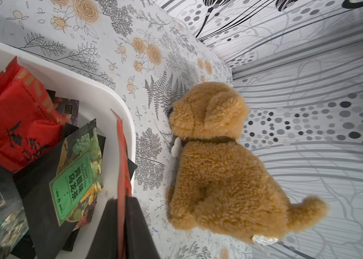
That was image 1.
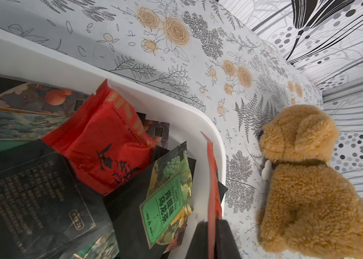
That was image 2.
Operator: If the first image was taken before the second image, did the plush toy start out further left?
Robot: yes
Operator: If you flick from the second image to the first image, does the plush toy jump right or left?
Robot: left
